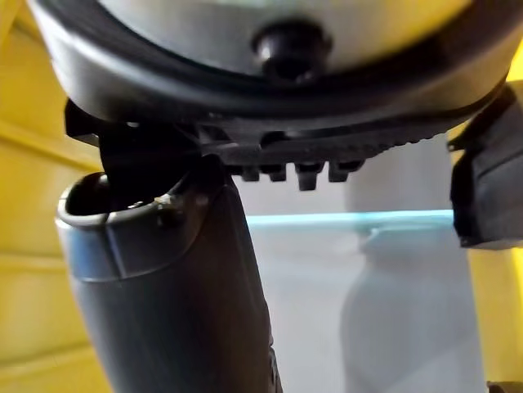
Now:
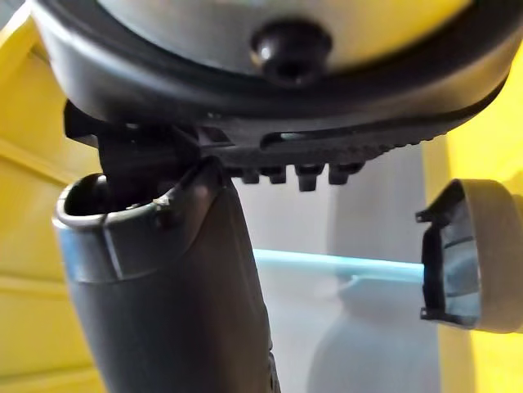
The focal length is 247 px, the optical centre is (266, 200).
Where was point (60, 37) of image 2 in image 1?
on the gripper
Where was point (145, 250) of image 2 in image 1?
on the gripper
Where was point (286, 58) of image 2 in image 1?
on the gripper
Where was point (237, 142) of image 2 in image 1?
on the gripper
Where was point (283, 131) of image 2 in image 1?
on the gripper
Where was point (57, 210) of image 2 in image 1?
on the gripper
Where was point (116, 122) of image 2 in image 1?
on the gripper
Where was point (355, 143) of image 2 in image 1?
on the gripper
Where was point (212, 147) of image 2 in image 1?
on the gripper
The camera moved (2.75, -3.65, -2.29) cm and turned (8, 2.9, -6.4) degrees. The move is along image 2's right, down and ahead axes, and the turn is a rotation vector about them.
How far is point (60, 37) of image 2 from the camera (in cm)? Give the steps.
In image 1: it moves with the camera, so can't triangulate
Depth ≈ 5.0 cm
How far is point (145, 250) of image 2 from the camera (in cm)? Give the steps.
In image 1: it moves with the camera, so can't triangulate
Depth ≈ 5.9 cm
